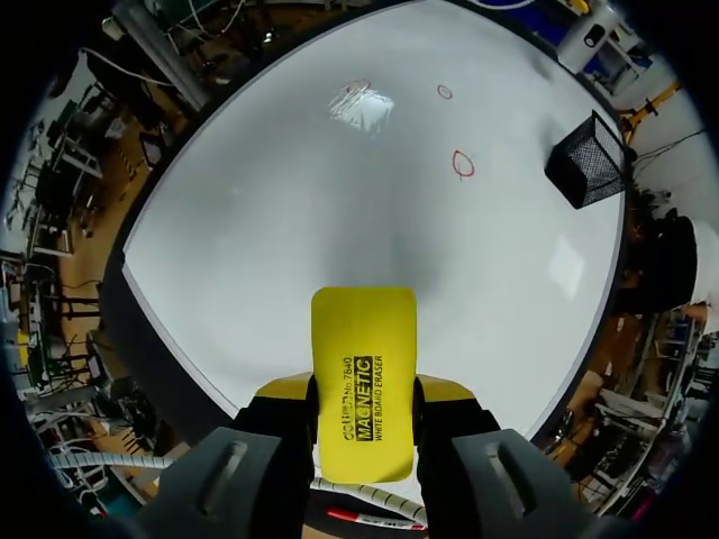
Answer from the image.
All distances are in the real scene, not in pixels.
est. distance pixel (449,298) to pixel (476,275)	0.034 m
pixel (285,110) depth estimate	0.218 m
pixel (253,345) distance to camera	0.198 m
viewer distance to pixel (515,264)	0.202 m
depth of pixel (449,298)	0.200 m
